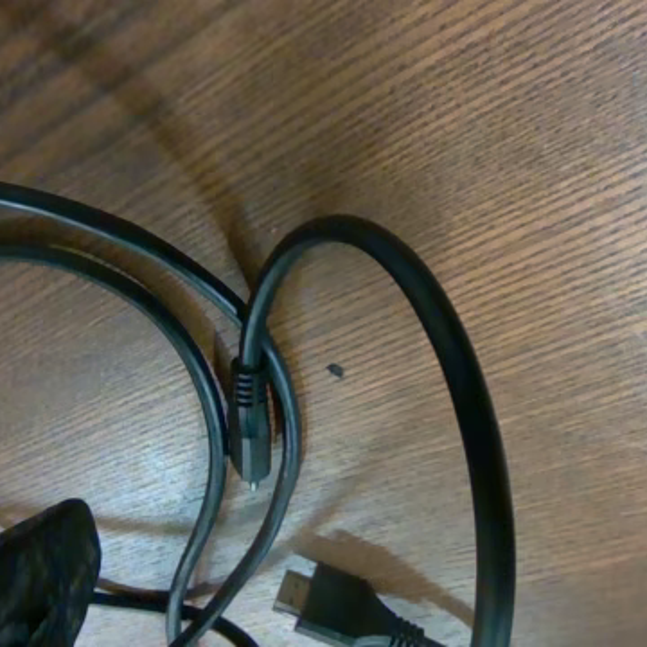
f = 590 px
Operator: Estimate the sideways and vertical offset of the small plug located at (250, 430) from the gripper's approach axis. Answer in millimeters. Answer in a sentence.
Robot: The alignment correction needed for the small plug located at (250, 430) in the tool frame is 39 millimeters left and 28 millimeters down.
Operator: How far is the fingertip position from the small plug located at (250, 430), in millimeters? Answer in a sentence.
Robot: From the fingertips, the distance to the small plug located at (250, 430) comes to 84 millimeters.
